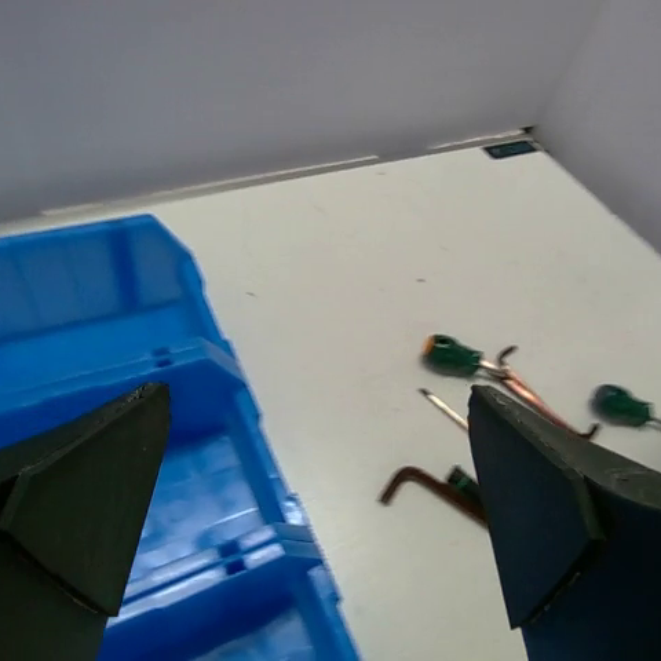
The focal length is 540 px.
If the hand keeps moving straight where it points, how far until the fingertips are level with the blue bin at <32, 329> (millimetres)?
235
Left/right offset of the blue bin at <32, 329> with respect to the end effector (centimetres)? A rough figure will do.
left by 28
